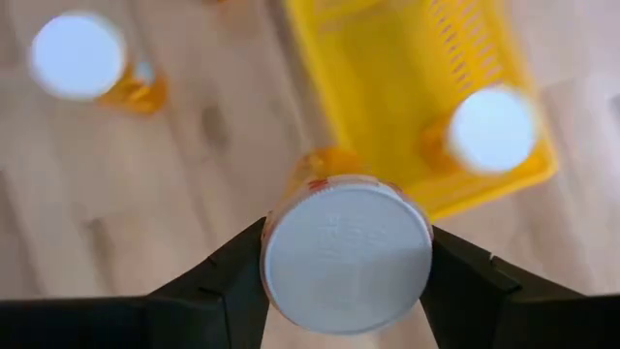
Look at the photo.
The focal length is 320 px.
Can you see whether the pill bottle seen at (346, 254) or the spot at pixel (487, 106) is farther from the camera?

spot at pixel (487, 106)

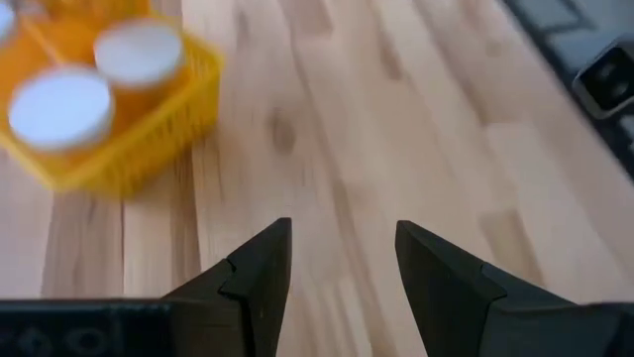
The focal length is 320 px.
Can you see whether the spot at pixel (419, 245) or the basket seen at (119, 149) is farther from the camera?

basket seen at (119, 149)

